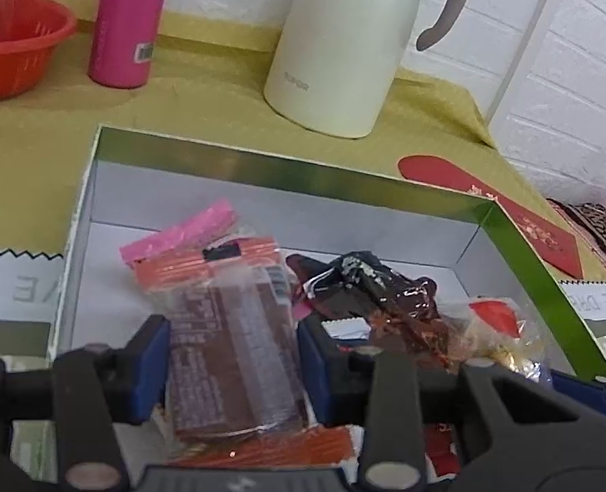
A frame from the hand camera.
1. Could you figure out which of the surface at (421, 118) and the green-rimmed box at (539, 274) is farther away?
the surface at (421, 118)
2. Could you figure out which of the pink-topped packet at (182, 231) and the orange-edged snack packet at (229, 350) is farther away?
the pink-topped packet
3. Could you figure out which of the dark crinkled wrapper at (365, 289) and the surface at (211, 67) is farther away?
the surface at (211, 67)
